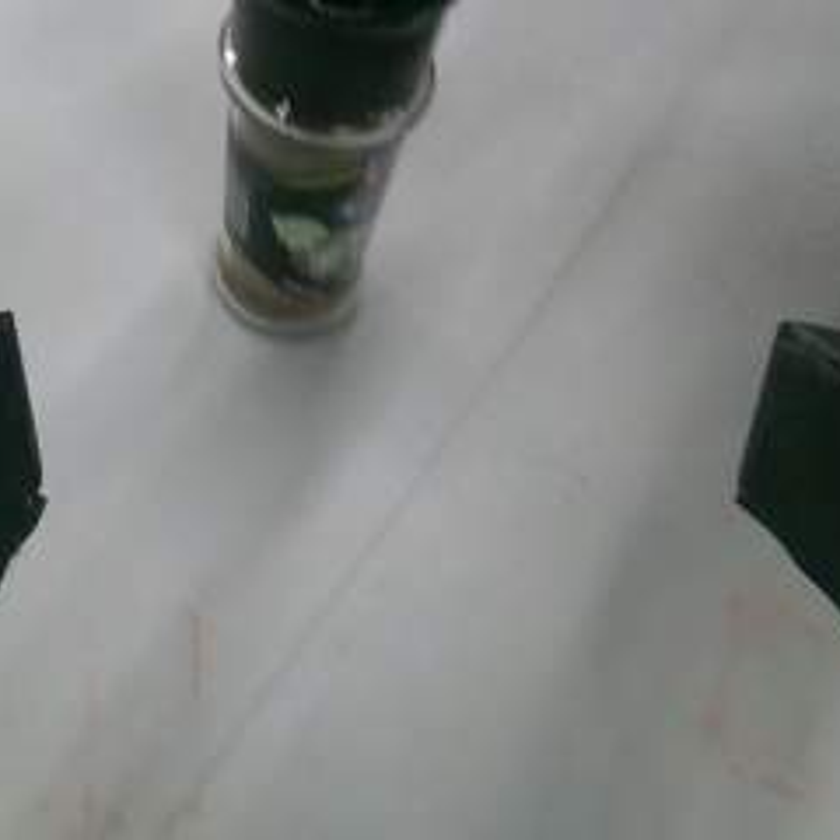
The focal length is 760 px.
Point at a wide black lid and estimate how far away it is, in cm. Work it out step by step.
Location: (330, 54)
Edge pixels: (239, 57), (428, 57)
Apparent size = 428 - 239 = 189 px
Physical size ≈ 3.3 cm
Depth = focal length * physical size / apparent size = 760 * 3.3 / 189 = 13.3 cm
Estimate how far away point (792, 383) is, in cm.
7.9
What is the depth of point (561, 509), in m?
0.200
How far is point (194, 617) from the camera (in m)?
0.173
